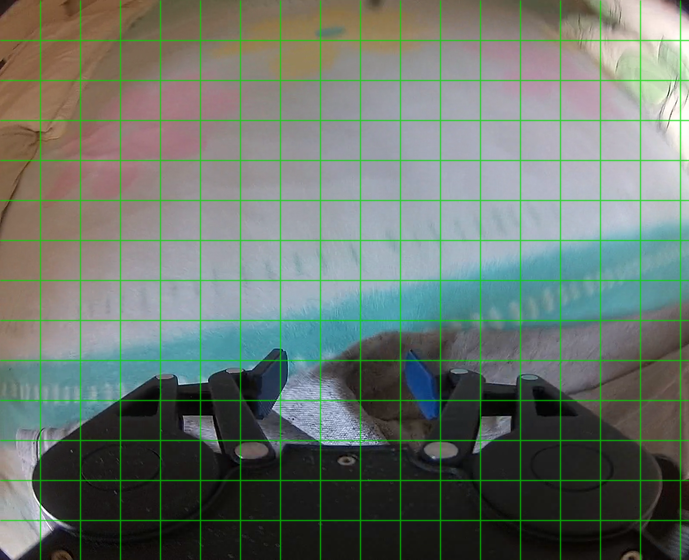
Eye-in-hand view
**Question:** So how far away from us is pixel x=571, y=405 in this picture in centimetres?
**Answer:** 7.5 cm

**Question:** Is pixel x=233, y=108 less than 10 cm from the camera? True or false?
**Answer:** False

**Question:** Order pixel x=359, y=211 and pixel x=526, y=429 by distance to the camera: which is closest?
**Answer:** Pixel x=526, y=429

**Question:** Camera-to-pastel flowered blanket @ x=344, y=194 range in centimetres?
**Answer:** 25.4 cm

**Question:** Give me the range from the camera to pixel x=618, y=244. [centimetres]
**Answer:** 23.1 cm

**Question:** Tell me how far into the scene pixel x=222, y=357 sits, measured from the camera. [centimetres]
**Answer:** 20.0 cm

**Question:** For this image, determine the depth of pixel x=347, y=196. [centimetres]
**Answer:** 25.3 cm

